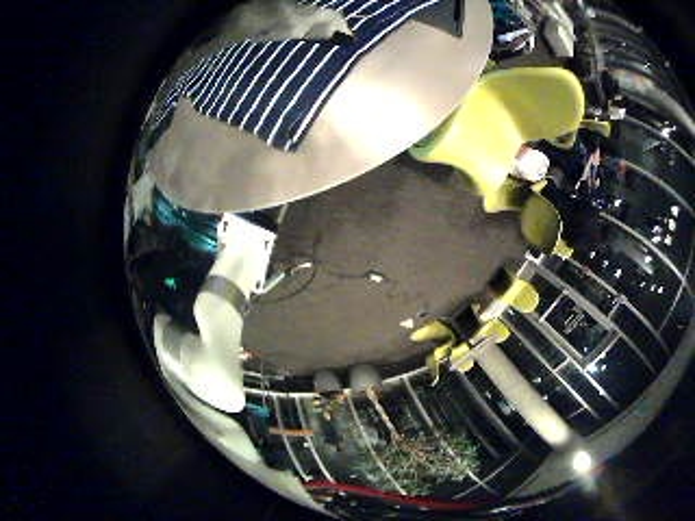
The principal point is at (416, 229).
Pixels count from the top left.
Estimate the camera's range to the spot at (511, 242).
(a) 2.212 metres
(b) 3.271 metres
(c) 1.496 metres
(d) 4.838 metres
a
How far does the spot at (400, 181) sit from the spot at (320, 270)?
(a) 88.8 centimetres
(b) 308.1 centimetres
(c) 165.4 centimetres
a
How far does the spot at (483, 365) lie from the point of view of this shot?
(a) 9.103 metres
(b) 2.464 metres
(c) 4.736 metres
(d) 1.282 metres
b
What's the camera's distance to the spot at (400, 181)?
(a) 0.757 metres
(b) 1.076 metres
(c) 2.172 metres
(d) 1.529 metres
b
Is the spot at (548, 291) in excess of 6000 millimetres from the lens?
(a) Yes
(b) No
b
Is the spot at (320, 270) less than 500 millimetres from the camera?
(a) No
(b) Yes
a
